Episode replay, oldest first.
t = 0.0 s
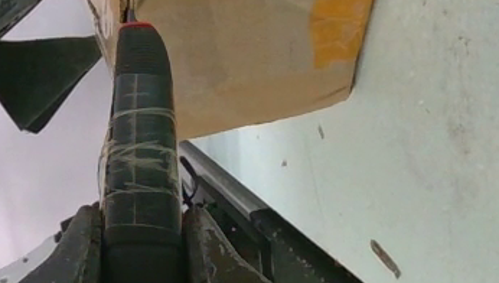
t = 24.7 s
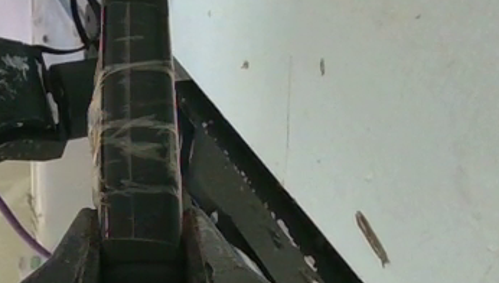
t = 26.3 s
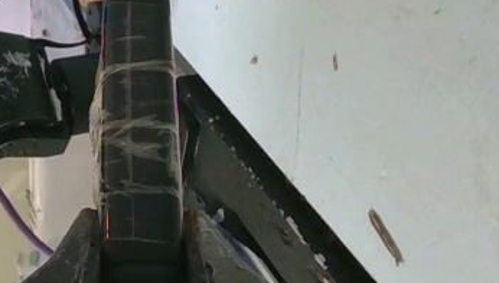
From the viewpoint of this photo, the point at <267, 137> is 14.5 inches away.
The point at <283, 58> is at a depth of 13.4 inches.
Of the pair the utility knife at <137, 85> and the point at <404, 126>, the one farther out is the point at <404, 126>.
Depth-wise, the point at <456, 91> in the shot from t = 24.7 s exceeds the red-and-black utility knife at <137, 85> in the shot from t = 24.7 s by 4.7 inches.
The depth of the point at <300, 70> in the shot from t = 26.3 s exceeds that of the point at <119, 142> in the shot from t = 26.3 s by 8.1 inches.
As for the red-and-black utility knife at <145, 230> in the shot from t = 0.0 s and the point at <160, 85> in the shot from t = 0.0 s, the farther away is the point at <160, 85> in the shot from t = 0.0 s.
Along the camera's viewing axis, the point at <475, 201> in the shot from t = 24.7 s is 10.0 inches out.
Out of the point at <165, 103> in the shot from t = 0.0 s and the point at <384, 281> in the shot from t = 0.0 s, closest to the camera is the point at <165, 103> in the shot from t = 0.0 s.
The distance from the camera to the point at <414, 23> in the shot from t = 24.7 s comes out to 10.3 inches.
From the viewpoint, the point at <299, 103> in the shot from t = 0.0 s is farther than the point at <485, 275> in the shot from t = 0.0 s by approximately 2.8 inches.
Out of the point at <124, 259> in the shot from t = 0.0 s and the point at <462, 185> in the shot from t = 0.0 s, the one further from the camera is the point at <462, 185> in the shot from t = 0.0 s.
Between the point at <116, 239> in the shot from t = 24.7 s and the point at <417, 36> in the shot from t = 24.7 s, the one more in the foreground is the point at <116, 239> in the shot from t = 24.7 s.
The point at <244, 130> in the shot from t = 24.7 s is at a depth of 15.2 inches.
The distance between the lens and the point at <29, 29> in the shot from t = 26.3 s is 30.3 inches.
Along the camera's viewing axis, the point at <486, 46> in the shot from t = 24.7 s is 9.3 inches out.
